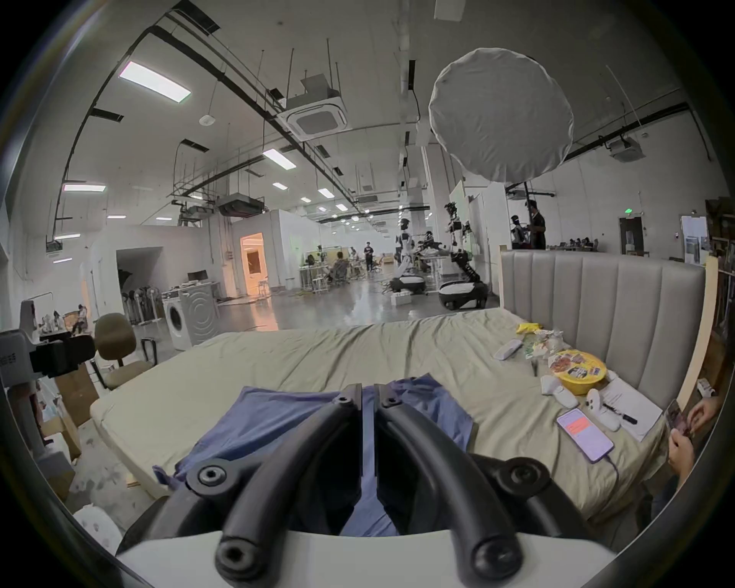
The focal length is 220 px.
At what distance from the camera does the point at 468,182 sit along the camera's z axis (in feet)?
19.38

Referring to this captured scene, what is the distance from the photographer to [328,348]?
0.97 m

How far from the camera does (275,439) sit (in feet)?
1.36

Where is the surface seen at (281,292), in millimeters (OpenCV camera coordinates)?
(-2877, -51, 6922)

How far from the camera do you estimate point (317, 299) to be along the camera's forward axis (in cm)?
526.5

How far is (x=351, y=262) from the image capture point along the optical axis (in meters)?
7.29

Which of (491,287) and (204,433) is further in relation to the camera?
(491,287)

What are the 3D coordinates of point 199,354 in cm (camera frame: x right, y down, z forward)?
(-97.5, 35.0, 97.9)

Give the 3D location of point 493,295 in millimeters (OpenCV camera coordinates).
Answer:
(2088, 19, 3238)

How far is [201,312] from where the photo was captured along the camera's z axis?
2323 mm

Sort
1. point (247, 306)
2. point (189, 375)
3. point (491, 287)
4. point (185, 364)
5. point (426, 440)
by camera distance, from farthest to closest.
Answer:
1. point (247, 306)
2. point (491, 287)
3. point (185, 364)
4. point (189, 375)
5. point (426, 440)

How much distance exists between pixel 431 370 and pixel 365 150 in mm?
8331

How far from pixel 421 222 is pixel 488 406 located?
758.1cm

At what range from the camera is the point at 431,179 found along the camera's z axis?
5.54m

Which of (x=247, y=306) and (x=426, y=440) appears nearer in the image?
(x=426, y=440)

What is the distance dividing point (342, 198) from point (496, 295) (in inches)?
260.06

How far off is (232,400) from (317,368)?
0.33m

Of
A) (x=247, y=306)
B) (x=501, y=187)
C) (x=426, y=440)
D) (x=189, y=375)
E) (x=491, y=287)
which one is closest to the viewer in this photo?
(x=426, y=440)

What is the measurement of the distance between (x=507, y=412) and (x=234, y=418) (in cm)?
72.4

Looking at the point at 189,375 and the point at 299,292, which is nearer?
the point at 189,375

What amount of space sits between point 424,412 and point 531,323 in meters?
0.77

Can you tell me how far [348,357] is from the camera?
0.85 metres

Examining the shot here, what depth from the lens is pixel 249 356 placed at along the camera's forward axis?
931 mm
